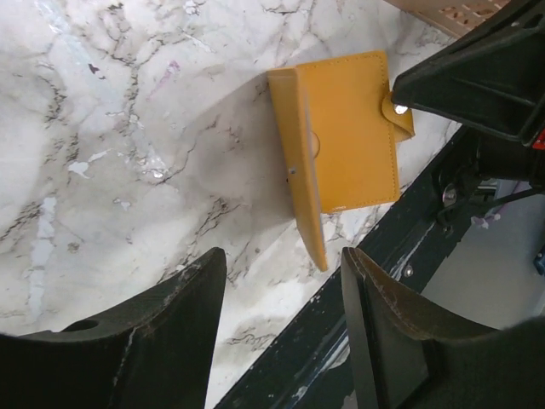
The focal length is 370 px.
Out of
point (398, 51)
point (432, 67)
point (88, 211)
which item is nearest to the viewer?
point (88, 211)

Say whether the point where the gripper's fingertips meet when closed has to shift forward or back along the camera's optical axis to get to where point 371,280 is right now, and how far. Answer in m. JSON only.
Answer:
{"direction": "back", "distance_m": 0.047}

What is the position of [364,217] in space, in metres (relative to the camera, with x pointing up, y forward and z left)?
(-0.012, 0.318, -0.081)

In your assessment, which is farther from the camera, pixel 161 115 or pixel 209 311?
pixel 161 115

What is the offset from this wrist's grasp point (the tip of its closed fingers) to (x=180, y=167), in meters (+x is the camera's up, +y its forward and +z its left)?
(0.041, 0.061, 0.056)

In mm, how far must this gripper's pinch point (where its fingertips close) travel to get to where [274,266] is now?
118

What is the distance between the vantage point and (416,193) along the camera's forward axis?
364 millimetres

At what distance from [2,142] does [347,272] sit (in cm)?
15.1

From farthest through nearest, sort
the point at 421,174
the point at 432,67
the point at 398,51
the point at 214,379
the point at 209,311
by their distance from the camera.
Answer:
the point at 421,174, the point at 398,51, the point at 214,379, the point at 432,67, the point at 209,311

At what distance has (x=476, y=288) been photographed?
1.618ft

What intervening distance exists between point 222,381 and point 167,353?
7.44 inches

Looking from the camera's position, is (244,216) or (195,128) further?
(244,216)

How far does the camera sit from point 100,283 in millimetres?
194

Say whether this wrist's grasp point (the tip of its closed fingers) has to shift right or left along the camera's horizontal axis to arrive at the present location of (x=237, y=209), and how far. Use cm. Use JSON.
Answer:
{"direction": "left", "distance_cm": 2.7}

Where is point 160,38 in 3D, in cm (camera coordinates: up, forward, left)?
(8.4, 19.3, 5.6)

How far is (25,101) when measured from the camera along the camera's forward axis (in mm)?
165

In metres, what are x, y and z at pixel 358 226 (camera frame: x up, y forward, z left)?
(-0.019, 0.315, -0.075)

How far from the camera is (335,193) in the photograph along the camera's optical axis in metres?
0.258

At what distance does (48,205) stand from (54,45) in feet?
0.230

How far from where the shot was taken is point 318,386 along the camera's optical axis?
0.314m

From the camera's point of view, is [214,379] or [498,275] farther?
[498,275]

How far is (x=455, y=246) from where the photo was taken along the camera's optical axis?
1.407ft

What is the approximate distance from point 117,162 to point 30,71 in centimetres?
5.1

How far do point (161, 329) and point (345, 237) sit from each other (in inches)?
9.48

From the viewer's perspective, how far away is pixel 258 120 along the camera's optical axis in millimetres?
236

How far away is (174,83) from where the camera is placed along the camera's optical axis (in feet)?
0.659

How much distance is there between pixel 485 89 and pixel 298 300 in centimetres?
19.3
